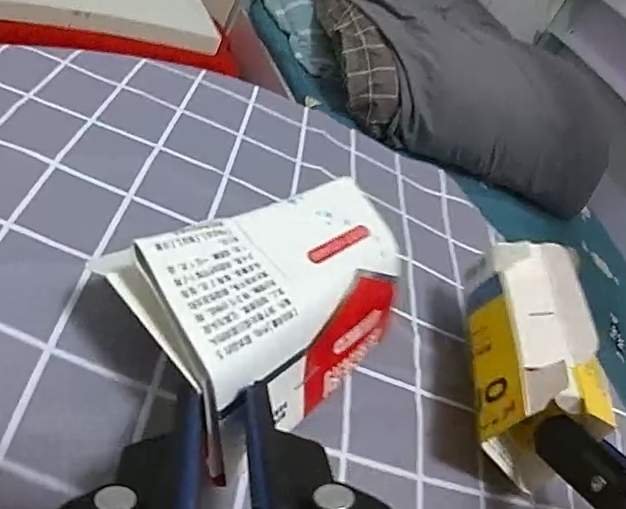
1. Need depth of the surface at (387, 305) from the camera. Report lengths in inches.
That's 7.4 in.
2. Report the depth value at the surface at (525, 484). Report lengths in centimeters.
I'd estimate 18.2 cm.
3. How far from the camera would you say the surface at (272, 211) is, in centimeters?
16.5 cm or so.
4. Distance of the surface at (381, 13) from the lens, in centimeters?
Looks like 98.4 cm.
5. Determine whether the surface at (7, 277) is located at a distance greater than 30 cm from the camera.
no
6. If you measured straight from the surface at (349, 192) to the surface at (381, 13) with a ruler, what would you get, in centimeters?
Just about 93.2 cm.
